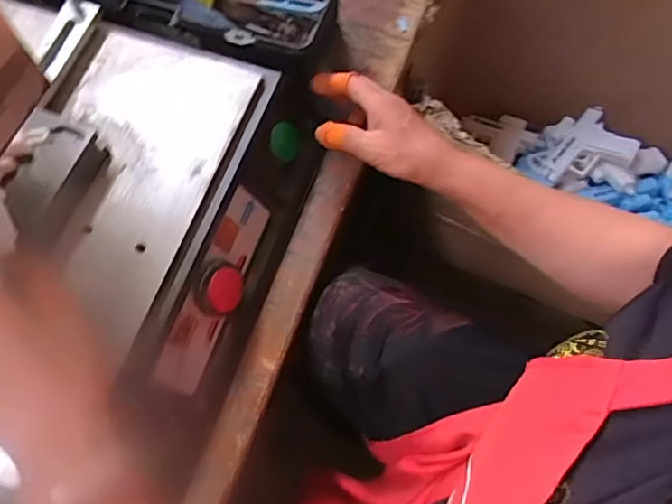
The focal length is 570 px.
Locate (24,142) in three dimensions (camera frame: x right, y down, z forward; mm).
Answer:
(-230, -81, 423)

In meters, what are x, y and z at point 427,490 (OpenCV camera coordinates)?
(0.078, 0.203, 0.489)

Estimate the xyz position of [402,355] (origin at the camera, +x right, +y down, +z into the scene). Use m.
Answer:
(0.057, 0.088, 0.488)

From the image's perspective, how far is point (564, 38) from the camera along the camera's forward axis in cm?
86.3

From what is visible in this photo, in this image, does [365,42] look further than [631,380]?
Yes

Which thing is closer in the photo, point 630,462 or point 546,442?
point 630,462

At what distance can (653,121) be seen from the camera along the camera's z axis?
956 millimetres

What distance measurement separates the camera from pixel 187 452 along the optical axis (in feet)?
1.493

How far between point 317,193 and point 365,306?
12.0cm

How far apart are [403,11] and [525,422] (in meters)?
0.448

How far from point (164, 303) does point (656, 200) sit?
33.25 inches

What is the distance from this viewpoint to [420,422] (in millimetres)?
490

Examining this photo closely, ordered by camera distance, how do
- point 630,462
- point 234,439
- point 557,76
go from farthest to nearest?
point 557,76 > point 234,439 > point 630,462

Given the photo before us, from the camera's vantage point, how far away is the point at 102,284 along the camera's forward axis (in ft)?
1.343

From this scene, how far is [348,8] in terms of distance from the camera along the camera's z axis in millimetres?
608

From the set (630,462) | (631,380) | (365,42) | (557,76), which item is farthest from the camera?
(557,76)

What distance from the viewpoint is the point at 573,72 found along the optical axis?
91.5cm

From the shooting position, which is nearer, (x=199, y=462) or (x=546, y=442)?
(x=546, y=442)

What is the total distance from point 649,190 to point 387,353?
2.233ft

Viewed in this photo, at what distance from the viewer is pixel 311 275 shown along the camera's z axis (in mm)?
511

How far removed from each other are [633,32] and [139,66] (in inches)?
27.82

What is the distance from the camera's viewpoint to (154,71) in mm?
487

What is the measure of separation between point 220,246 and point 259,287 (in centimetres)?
5.5
